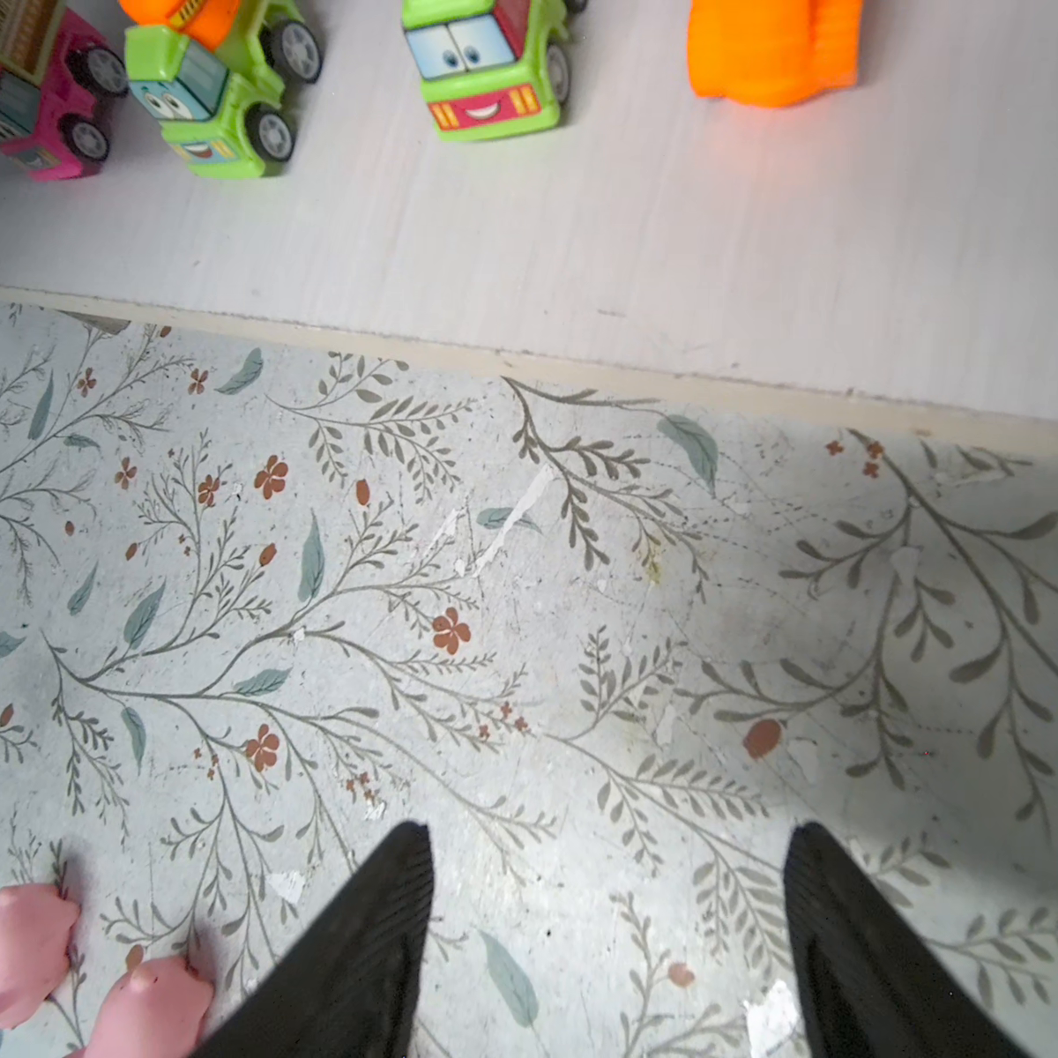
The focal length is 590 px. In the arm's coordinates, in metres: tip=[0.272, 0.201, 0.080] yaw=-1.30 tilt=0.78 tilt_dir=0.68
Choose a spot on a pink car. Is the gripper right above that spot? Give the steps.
Pink car: at (37, 68)
Spot straight below the gripper: (702, 776)
Gap right in the image ≈ -0.174 m
Gap up in the image ≈ 0.193 m
Image right, in the arm's axes = (cos(yaw), sin(yaw)) = (cos(-1.30), sin(-1.30)) = (0.267, -0.964)
Image up, in the arm's axes = (-sin(yaw), cos(yaw)) = (0.964, 0.267)
Move = gap right × image right + gap up × image up = -0.174 × (0.267, -0.964) + 0.193 × (0.964, 0.267) = (0.140, 0.219) m
Goal = tip + move = (0.272, 0.201) + (0.140, 0.219) = (0.412, 0.420) m
Length of the move = √(0.140² + 0.219²) = 0.260 m
Lined up (within 0.02 m)? 0.260 ≥ 0.02, so no
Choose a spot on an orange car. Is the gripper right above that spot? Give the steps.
Orange car: at (772, 53)
Spot straight below the gripper: (702, 776)
Gap right in the image ≈ 0.036 m
Gap up in the image ≈ 0.119 m
Image right, in the arm's axes = (cos(yaw), sin(yaw)) = (cos(-1.30), sin(-1.30)) = (0.267, -0.964)
Image up, in the arm's axes = (-sin(yaw), cos(yaw)) = (0.964, 0.267)
Move = gap right × image right + gap up × image up = 0.036 × (0.267, -0.964) + 0.119 × (0.964, 0.267) = (0.124, -0.003) m
Goal = tip + move = (0.272, 0.201) + (0.124, -0.003) = (0.396, 0.198) m
Length of the move = √(0.124² + (-0.003)²) = 0.124 m
Lined up (within 0.02 m)? 0.124 ≥ 0.02, so no
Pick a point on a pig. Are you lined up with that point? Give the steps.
Pig: at (14, 967)
Spot straight below the gripper: (702, 776)
Gap right in the image ≈ -0.254 m
Gap up in the image ≈ -0.073 m
Image right, in the arm's axes = (cos(yaw), sin(yaw)) = (cos(-1.30), sin(-1.30)) = (0.267, -0.964)
Image up, in the arm's axes = (-sin(yaw), cos(yaw)) = (0.964, 0.267)
Move = gap right × image right + gap up × image up = -0.254 × (0.267, -0.964) + (-0.073) × (0.964, 0.267) = (-0.138, 0.225) m
Goal = tip + move = (0.272, 0.201) + (-0.138, 0.225) = (0.134, 0.426) m
Length of the move = √((-0.138)² + 0.225²) = 0.264 m
Lined up (within 0.02 m)? 0.264 ≥ 0.02, so no
